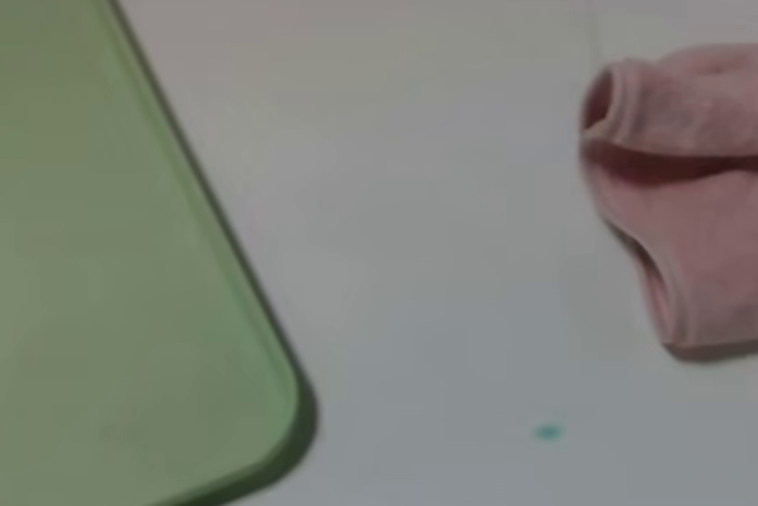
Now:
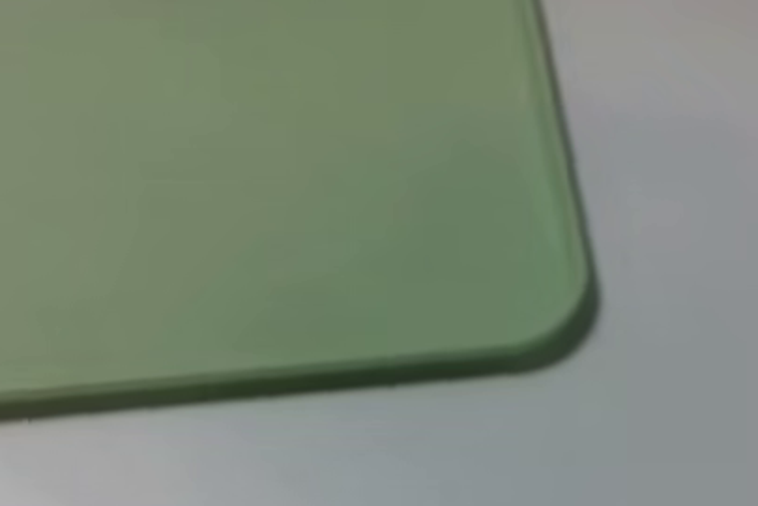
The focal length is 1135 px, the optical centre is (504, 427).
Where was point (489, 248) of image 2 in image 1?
[202, 379]
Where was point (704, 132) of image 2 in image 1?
[370, 220]
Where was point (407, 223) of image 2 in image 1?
[115, 378]
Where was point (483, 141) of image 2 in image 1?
[168, 280]
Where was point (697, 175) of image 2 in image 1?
[374, 261]
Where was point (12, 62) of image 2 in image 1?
out of view
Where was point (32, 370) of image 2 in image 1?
out of view
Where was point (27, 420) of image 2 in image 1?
out of view
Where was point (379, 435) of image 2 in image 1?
out of view
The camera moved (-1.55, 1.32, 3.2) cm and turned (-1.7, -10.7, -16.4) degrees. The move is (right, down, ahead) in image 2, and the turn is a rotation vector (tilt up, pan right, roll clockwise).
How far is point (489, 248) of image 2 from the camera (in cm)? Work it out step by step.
Same point in image 1: (202, 379)
Lens distortion: small
With the camera's turn undone = (202, 379) rotated by (1.7, 10.7, 16.4) degrees = (447, 296)
Parallax in y = 296 - 248 = 48 px
Pixels from centre = 296 - 427 = -131 px
Depth = (focal length × move down - pixels from centre × move ahead) / parallax = (1135 × 1.32 - (-131) × 3.2) / 48 = (1498.2 - (-419.2)) / 48 = 1917.4 / 48 = 39.9 cm
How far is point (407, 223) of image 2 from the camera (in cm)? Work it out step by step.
Same point in image 1: (115, 378)
Lens distortion: small
With the camera's turn undone = (115, 378) rotated by (1.7, 10.7, 16.4) degrees = (369, 273)
Parallax in y = 273 - 223 = 50 px
Pixels from centre = 273 - 427 = -154 px
Depth = (focal length × move down - pixels from centre × move ahead) / parallax = (1135 × 1.32 - (-154) × 3.2) / 50 = (1498.2 - (-492.8)) / 50 = 1991 / 50 = 39.8 cm
